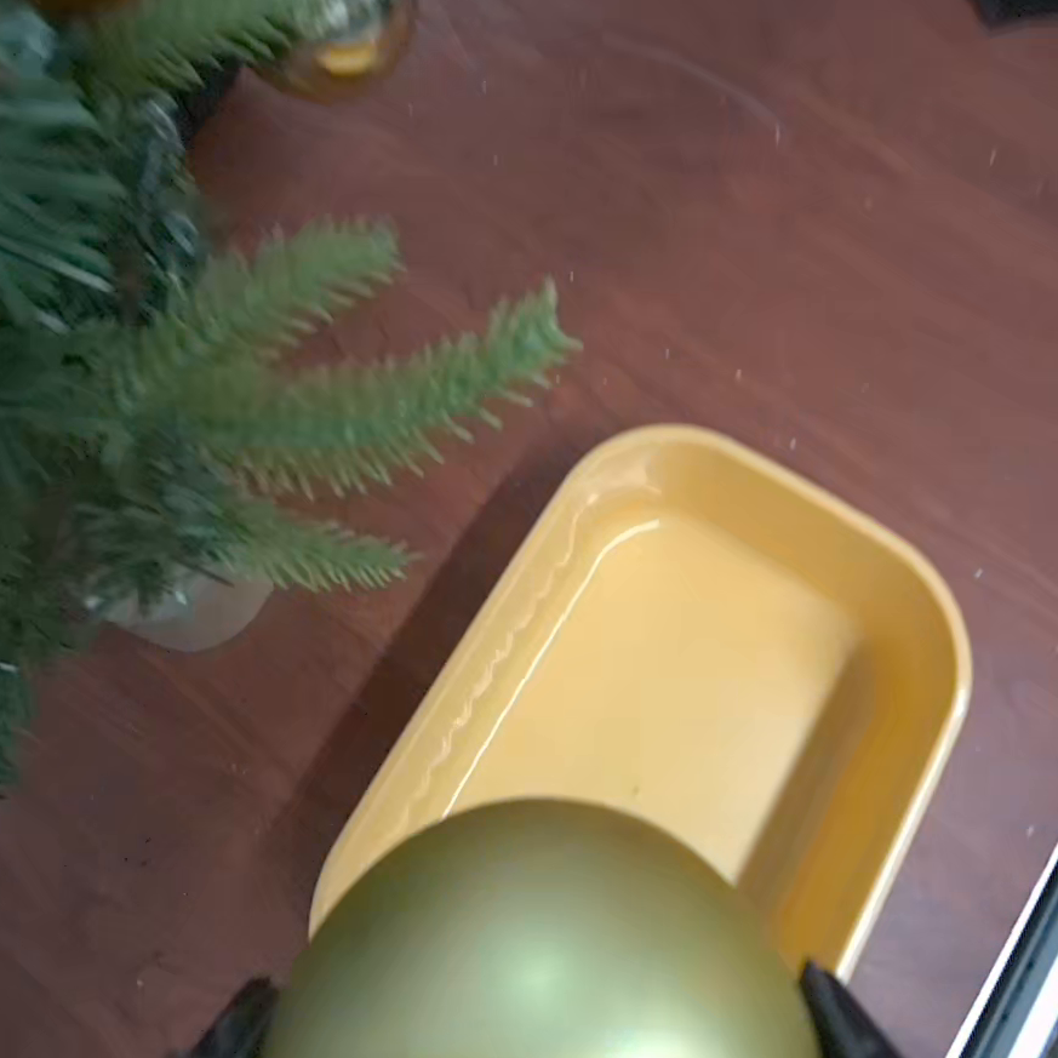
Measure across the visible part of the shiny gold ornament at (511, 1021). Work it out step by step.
True size: about 5.2 cm
Edges: (273, 1021), (808, 1021)
Size in the image = 808 - 273 = 535 px
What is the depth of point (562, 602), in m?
0.363
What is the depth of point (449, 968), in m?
0.074
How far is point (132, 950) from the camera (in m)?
0.334
